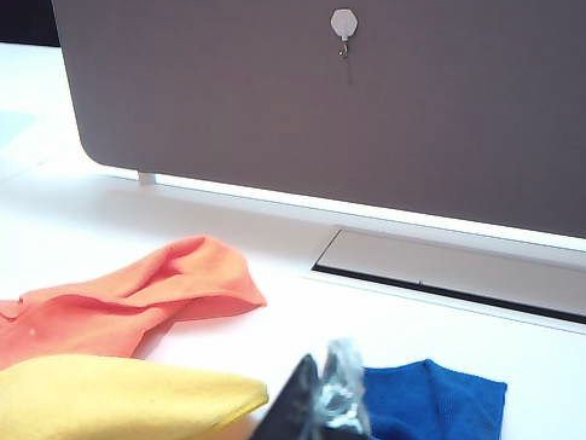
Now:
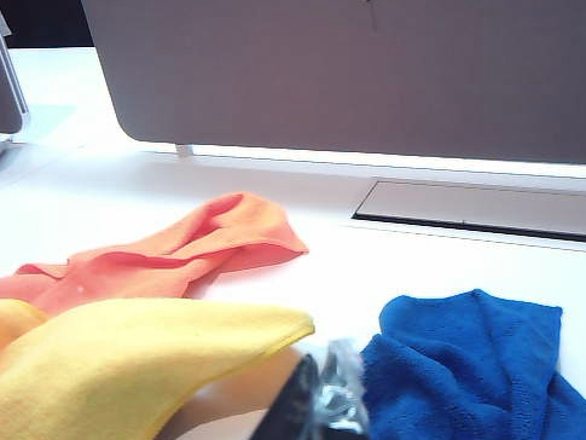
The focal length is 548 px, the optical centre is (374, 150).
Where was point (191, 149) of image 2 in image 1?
[154, 177]
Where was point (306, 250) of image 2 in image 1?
[264, 303]
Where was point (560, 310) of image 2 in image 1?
[504, 386]
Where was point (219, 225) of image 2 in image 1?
[178, 270]
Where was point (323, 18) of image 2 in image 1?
[300, 68]
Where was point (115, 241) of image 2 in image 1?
[69, 276]
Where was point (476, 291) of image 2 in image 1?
[427, 362]
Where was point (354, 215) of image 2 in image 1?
[315, 267]
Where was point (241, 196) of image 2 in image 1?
[202, 239]
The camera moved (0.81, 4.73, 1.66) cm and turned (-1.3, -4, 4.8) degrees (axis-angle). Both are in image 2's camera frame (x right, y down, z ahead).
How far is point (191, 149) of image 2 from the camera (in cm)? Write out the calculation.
Same point in image 1: (154, 177)
Lens distortion: small
With the camera's turn undone = (154, 177) rotated by (1.3, 4, -4.8) degrees = (200, 180)
Parallax in y = 180 - 149 = 31 px
Pixels from centre = 180 - 150 = 30 px
Depth = (focal length · move down - pixels from centre · move ahead) / parallax = (548 · 4.73 - 30 · 1.66) / 31 = (2592.04 - 49.8) / 31 = 2542.24 / 31 = 82.0 cm
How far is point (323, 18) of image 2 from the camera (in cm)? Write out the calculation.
Same point in image 1: (300, 68)
Lens distortion: small
With the camera's turn undone = (300, 68) rotated by (1.3, 4, -4.8) degrees = (331, 61)
Parallax in y = 61 - 18 = 43 px
Pixels from centre = 61 - 150 = -89 px
Depth = (focal length · move down - pixels from centre · move ahead) / parallax = (548 · 4.73 - (-89) · 1.66) / 43 = (2592.04 - (-147.74)) / 43 = 2739.78 / 43 = 63.7 cm
